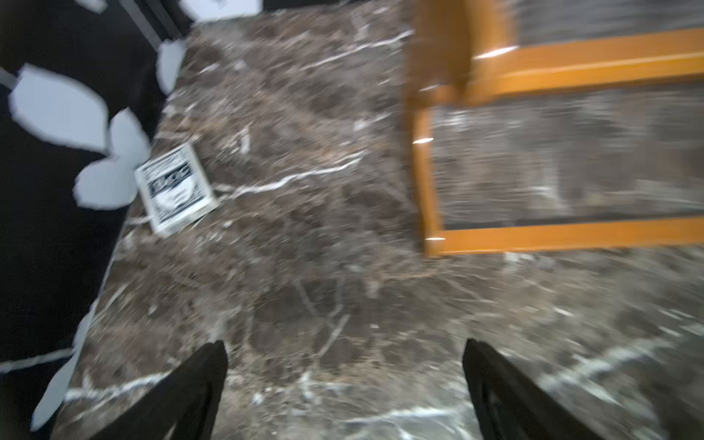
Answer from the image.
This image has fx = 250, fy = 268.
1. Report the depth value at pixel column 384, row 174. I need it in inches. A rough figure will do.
11 in
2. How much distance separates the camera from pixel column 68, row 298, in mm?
271 mm
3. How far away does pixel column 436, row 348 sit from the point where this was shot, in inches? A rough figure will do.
8 in
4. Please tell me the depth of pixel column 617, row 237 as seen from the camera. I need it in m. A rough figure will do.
0.21 m
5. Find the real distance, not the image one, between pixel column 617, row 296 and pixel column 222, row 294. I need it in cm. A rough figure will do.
36 cm
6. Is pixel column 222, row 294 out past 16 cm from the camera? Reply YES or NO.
YES
